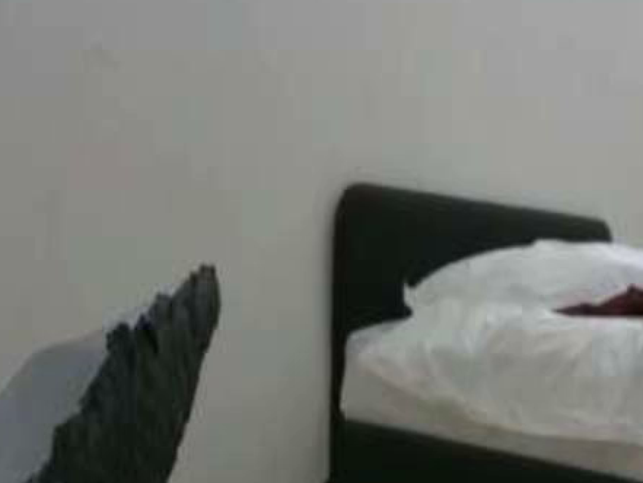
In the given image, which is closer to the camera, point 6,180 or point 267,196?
point 6,180

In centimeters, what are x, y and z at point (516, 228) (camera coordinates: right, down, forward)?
(65.8, -3.5, 232.4)

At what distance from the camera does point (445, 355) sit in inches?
62.97

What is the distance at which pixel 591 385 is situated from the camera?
1.276 m

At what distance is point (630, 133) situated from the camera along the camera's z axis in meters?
2.906

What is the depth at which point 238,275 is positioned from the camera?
1.802 m

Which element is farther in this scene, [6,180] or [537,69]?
[537,69]

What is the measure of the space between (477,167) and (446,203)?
0.231m

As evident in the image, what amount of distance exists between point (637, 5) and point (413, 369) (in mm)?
2007

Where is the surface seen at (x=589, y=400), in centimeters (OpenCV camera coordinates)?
(50.7, 22.5, 127.2)

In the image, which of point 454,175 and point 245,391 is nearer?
point 245,391

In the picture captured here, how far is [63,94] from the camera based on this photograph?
1586mm

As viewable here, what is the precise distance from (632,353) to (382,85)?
3.473 feet

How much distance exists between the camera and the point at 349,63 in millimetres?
2015

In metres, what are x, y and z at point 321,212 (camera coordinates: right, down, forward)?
(0.009, -0.058, 1.954)

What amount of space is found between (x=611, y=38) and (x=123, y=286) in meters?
2.121

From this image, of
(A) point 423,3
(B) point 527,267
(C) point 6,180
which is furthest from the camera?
(A) point 423,3

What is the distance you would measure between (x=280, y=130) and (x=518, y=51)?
1.016m

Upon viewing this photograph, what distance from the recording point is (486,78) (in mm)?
2345

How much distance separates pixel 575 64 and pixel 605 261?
3.138ft

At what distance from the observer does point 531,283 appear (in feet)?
5.773

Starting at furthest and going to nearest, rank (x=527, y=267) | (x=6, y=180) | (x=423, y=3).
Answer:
1. (x=423, y=3)
2. (x=527, y=267)
3. (x=6, y=180)

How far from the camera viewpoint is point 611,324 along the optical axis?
1.313 m
